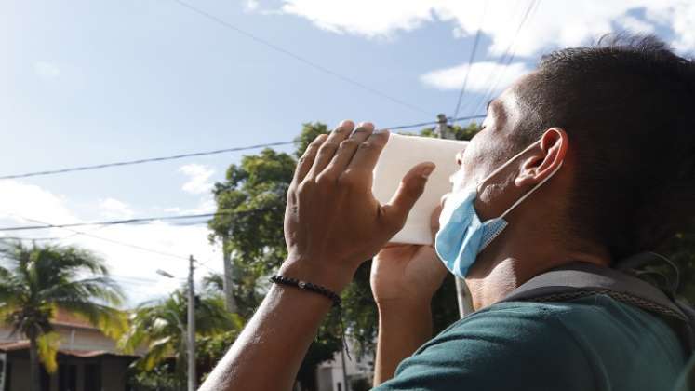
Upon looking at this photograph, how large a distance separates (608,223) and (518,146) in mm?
263

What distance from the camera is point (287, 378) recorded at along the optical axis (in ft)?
4.22

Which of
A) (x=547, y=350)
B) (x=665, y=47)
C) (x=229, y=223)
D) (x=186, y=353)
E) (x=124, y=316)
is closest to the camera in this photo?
(x=547, y=350)

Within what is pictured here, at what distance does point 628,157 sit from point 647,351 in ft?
1.59

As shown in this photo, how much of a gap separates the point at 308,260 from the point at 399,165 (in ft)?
2.62

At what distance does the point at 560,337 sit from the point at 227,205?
2103 cm

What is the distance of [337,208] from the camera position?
1.42 m

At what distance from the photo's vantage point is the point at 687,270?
15.8 m

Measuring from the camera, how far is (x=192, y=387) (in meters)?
27.6

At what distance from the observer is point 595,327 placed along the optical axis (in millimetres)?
1083

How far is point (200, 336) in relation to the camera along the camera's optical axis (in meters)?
33.4

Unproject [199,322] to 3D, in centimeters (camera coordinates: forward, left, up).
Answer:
(3303, 650, -558)

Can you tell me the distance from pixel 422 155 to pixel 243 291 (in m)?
39.4

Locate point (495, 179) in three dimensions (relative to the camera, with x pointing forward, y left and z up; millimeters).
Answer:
(1673, -329, 36)

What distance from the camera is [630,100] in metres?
1.50

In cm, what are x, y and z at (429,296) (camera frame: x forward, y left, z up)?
(224, -24, -30)

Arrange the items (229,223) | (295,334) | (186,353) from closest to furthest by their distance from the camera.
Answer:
1. (295,334)
2. (229,223)
3. (186,353)

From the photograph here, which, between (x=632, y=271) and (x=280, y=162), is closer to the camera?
(x=632, y=271)

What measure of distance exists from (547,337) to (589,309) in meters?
0.10

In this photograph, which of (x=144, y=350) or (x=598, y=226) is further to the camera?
(x=144, y=350)

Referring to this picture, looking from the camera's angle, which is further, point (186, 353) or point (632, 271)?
point (186, 353)

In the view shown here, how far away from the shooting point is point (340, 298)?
1424 millimetres

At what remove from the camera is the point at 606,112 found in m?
1.50
